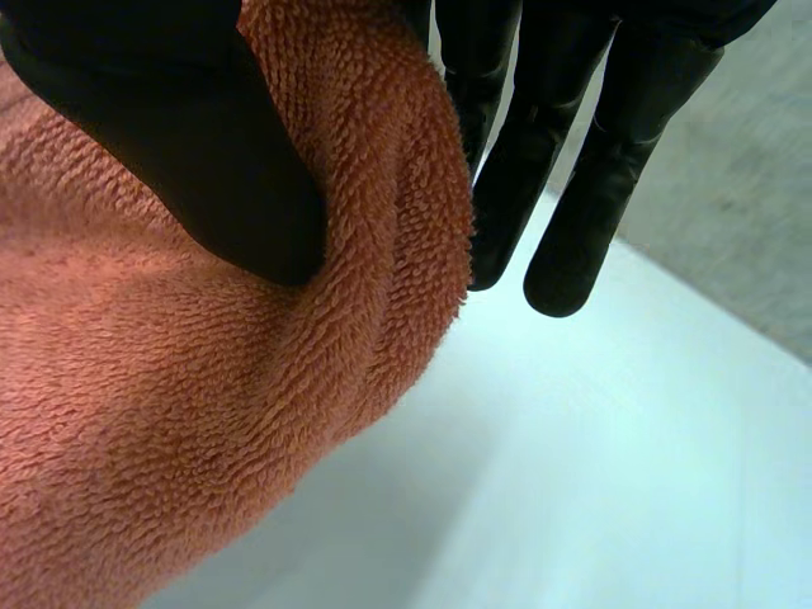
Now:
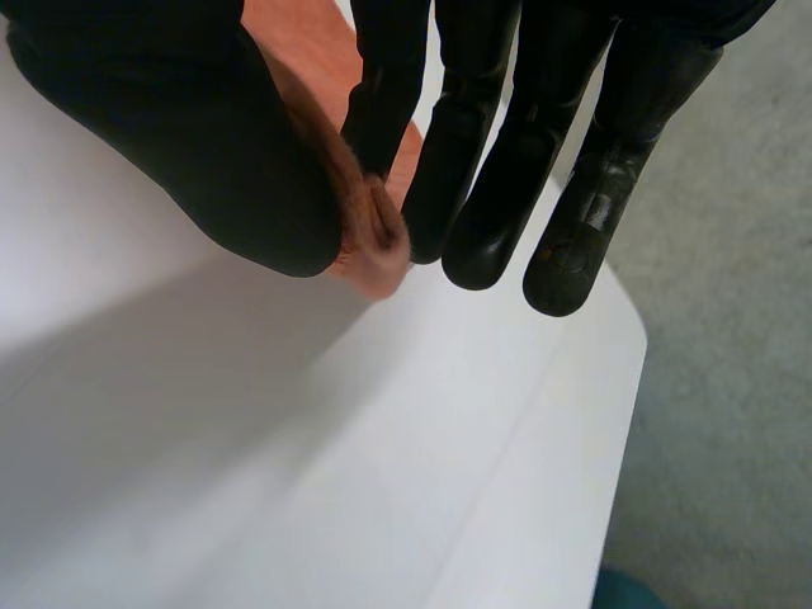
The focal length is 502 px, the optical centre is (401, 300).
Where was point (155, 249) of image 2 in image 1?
[333, 539]
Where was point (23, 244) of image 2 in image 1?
[232, 585]
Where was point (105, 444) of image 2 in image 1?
out of view
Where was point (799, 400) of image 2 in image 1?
out of view
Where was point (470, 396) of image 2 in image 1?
[672, 567]
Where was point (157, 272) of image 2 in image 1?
[341, 562]
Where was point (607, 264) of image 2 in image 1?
[751, 328]
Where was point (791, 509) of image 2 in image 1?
out of view
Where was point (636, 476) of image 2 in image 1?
out of view
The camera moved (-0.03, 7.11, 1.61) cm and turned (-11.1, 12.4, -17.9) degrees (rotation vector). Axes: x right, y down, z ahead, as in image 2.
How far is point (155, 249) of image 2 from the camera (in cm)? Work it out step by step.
Same point in image 1: (333, 539)
Lens distortion: small
With the camera's turn undone = (333, 539) rotated by (11.1, -12.4, 17.9) degrees = (170, 393)
Shift in y = 393 - 249 = 144 px
Pixels from centre = 393 - 300 = 93 px
Depth = (focal length × move down - pixels from centre × move ahead) / shift = (502 × 7.11 - 93 × 1.61) / 144 = (3569.22 - 149.73) / 144 = 3419.49 / 144 = 23.7 cm
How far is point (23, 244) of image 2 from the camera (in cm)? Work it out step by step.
Same point in image 1: (232, 585)
Lens distortion: small
With the camera's turn undone = (232, 585) rotated by (11.1, -12.4, 17.9) degrees = (49, 411)
Shift in y = 411 - 244 = 167 px
Pixels from centre = 411 - 300 = 111 px
Depth = (focal length × move down - pixels from centre × move ahead) / shift = (502 × 7.11 - 111 × 1.61) / 167 = (3569.22 - 178.71) / 167 = 3390.51 / 167 = 20.3 cm
